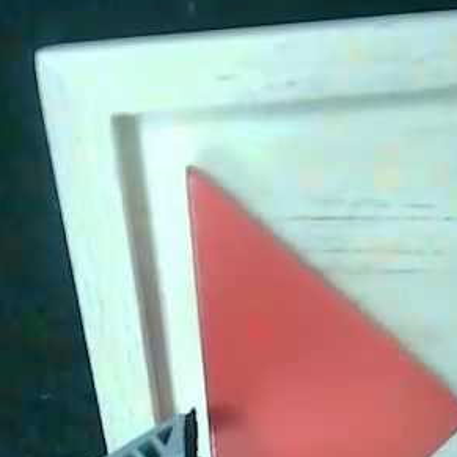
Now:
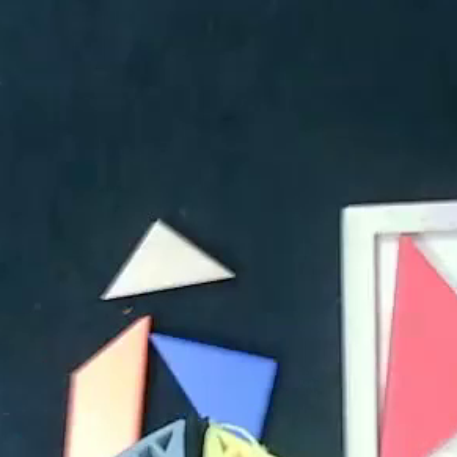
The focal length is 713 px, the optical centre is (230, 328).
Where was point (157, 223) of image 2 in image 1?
out of view
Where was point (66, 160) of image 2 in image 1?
out of view
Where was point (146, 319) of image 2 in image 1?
out of view
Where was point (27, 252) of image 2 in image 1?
out of view
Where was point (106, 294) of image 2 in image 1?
out of view
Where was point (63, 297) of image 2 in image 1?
out of view
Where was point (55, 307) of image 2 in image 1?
out of view
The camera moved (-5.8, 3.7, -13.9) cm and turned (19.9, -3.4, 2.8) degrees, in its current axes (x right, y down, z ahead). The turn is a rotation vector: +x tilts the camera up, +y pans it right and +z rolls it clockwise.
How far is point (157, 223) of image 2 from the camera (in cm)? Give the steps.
In image 1: out of view, so can't triangulate
Depth ≈ 25.4 cm
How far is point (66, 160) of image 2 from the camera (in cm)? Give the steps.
In image 1: out of view, so can't triangulate
Depth ≈ 26.0 cm
